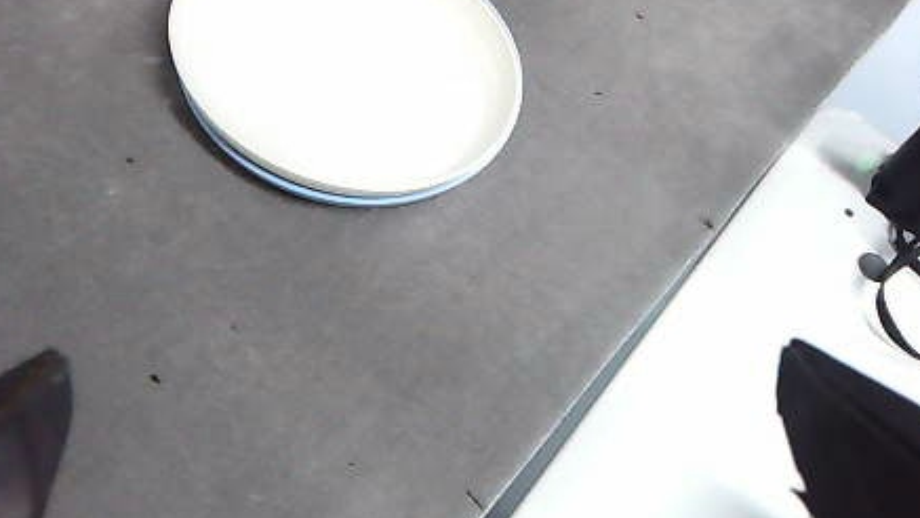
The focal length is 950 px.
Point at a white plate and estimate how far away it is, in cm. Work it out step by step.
Location: (346, 57)
Opposite edges: (173, 66), (521, 66)
Span in the image = 521 - 173 = 348 px
Real span ≈ 20.1 cm
Depth = focal length * real span / span in the image = 950 * 20.1 / 348 = 54.9 cm
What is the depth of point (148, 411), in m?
0.439
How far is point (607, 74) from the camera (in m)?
0.619
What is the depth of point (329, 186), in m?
0.508
